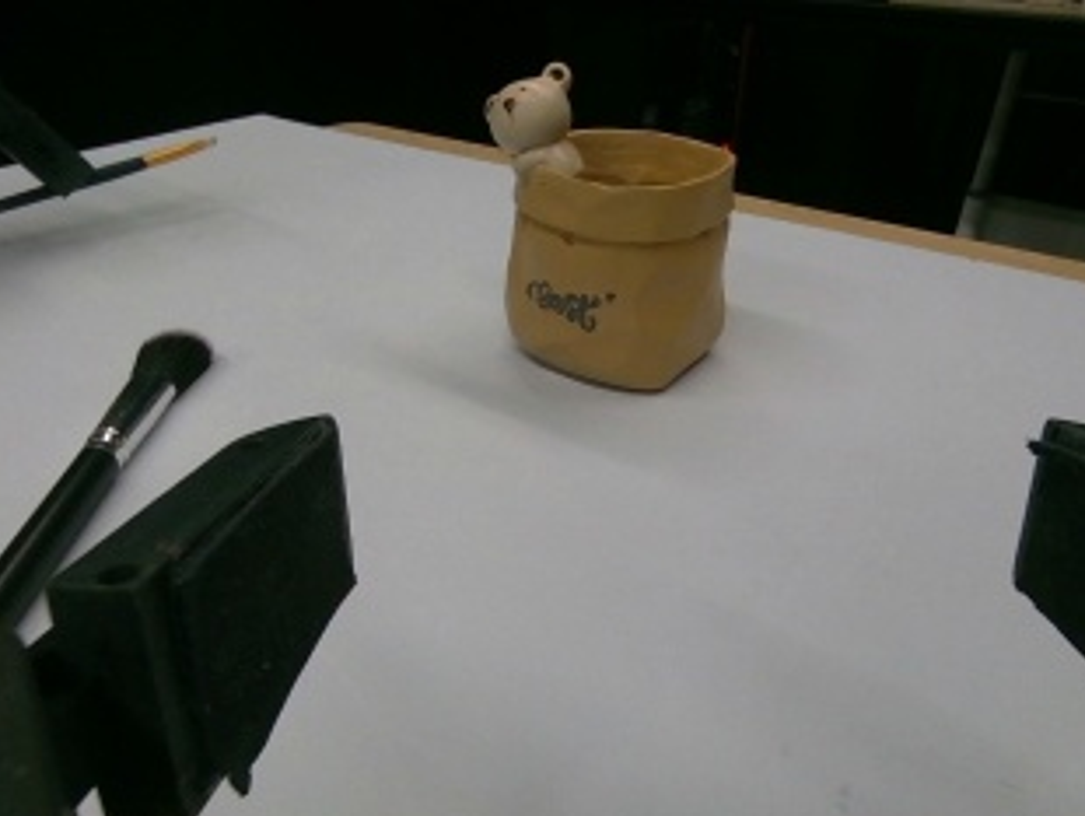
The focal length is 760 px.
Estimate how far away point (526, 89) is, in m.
0.252
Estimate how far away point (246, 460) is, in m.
0.084
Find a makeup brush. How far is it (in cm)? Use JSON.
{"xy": [176, 358], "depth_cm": 27.7}
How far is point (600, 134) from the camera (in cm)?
29.4
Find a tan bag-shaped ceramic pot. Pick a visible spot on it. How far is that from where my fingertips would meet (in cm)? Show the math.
Where the fingertips would meet: at (674, 478), depth: about 11.2 cm
Tan bag-shaped ceramic pot: at (624, 225), depth: about 24.8 cm
Forward = object depth - fingertip depth = 24.8 - 11.2 = 13.6 cm
Right of the fingertips: about -0.5 cm
Down from the fingertips: about -7.2 cm
Distance = sqrt(forward^2 + right^2 + down^2) = sqrt(13.6^2 + (-0.5)^2 + (-7.2)^2) = 15.4 cm
